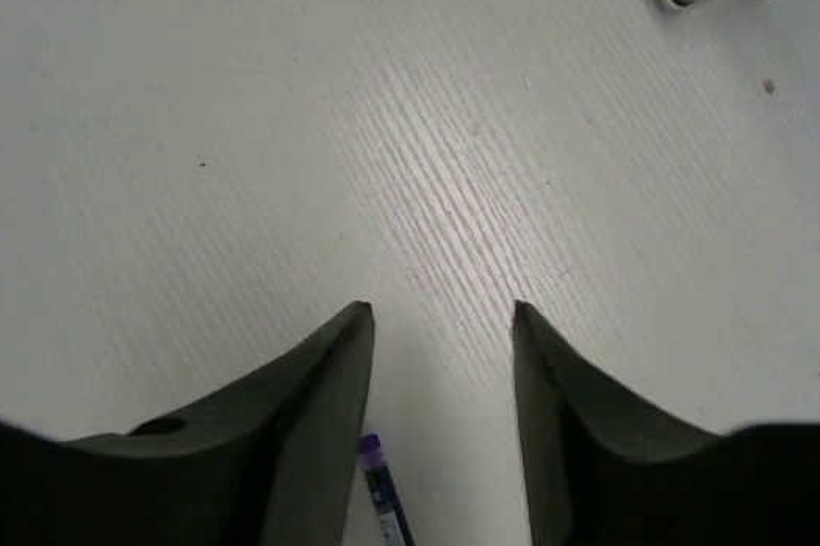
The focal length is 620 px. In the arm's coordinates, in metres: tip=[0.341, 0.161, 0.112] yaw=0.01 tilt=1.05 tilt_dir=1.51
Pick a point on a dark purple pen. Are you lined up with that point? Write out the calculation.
Dark purple pen: pixel (393, 521)
Going straight down, the gripper lands at: (421, 329)
Error right in the image ≈ -0.009 m
Error up in the image ≈ -0.072 m
Image right, in the arm's axes = (cos(yaw), sin(yaw)) = (cos(0.01), sin(0.01)) = (1.000, 0.010)
Image up, in the arm's axes = (-sin(yaw), cos(yaw)) = (-0.010, 1.000)
Move = error right × image right + error up × image up = -0.009 × (1.000, 0.010) + (-0.072) × (-0.010, 1.000) = (-0.008, -0.072) m
Goal = tip + move = (0.341, 0.161) + (-0.008, -0.072) = (0.333, 0.089) m
Length of the move = √((-0.008)² + (-0.072)²) = 0.072 m
Lined up (within 0.02 m)? 0.072 ≥ 0.02, so no
